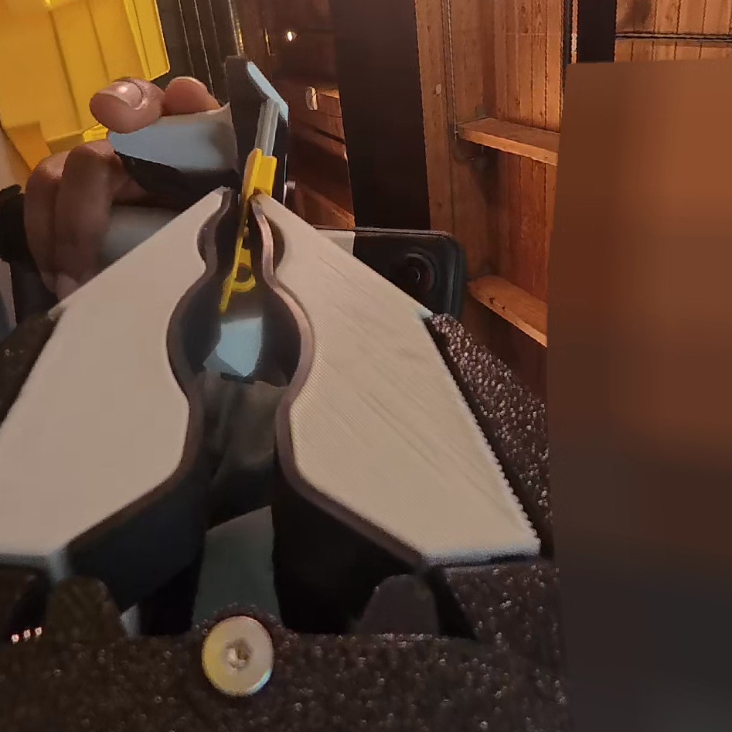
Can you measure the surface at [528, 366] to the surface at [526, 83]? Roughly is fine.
~2.0 m
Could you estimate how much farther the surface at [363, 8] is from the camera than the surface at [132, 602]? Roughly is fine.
~3.8 m
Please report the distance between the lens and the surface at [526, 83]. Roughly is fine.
~4.0 m
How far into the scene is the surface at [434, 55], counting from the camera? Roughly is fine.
~4.1 m
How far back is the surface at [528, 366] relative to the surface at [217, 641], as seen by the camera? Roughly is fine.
~4.9 m
